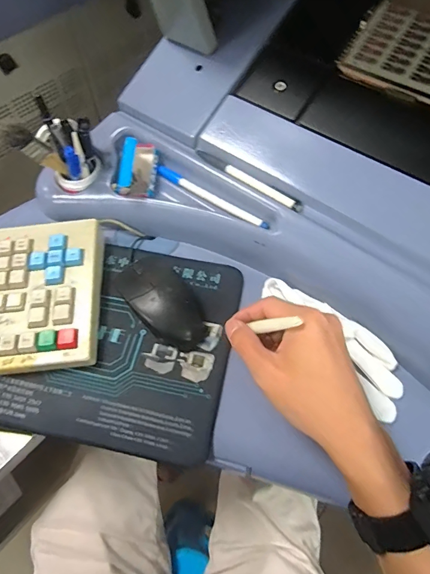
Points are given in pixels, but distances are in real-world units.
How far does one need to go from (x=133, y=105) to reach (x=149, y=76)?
1.59 inches

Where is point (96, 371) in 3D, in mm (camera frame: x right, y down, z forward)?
(-115, 80, 383)

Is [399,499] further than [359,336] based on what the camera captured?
No

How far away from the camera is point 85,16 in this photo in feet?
2.574

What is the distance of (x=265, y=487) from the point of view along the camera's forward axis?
1.661ft

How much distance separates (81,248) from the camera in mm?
412

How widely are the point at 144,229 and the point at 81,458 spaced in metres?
0.333

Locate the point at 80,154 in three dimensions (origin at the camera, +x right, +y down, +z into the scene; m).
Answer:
(-0.144, -0.142, 0.400)

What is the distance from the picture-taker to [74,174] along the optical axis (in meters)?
0.430

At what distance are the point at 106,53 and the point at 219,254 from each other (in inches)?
28.79

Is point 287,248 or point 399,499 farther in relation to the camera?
point 287,248

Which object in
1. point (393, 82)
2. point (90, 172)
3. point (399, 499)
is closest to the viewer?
point (399, 499)

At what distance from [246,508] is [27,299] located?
1.198 ft

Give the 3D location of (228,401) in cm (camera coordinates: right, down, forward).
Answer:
(1.2, 10.6, 37.5)

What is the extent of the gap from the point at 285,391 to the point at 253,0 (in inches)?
17.25

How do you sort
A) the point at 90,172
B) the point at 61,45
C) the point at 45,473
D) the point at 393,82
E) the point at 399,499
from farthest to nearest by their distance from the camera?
the point at 61,45 → the point at 45,473 → the point at 90,172 → the point at 393,82 → the point at 399,499

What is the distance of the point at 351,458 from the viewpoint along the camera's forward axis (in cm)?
27.0

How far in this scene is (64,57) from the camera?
80.7 cm

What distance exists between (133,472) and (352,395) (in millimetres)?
388

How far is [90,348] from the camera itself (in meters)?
0.376

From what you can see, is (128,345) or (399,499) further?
(128,345)

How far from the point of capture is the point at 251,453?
359 millimetres

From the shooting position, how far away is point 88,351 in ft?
1.231
